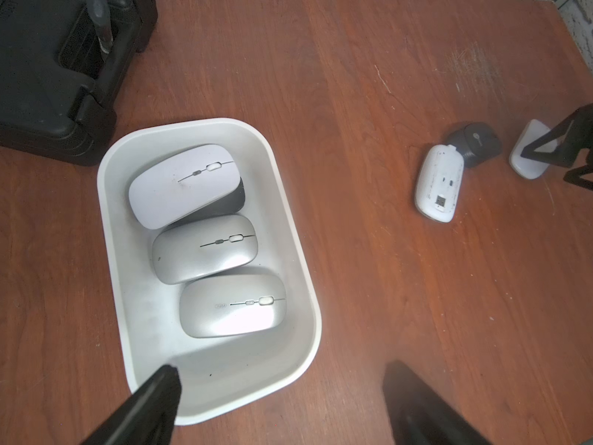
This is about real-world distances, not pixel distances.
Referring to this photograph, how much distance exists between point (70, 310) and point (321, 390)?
0.27 meters

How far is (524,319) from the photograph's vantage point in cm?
35.7

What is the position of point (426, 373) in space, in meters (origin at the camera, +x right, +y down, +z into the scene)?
(0.156, 0.171, 0.305)

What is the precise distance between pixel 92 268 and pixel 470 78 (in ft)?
2.08

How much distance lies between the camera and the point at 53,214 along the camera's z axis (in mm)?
254

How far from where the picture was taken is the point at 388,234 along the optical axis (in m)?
0.34

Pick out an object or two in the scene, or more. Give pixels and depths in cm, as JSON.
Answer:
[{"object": "flat black case", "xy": [11, 69], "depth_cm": 22.2}, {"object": "white storage box", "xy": [109, 216], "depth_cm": 20.6}, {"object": "white mouse", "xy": [529, 168], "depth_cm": 41.5}]

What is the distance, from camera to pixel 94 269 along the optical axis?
0.25 metres

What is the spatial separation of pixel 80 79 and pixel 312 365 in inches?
14.36

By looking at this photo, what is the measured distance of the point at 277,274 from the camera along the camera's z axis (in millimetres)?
290

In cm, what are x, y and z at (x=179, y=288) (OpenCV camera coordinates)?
(-12.8, 6.7, 26.2)

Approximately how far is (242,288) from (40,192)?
0.24 m

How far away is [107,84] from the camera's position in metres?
0.26

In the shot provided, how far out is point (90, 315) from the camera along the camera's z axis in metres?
0.24

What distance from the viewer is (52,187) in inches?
10.27

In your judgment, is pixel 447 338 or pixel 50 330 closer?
pixel 50 330
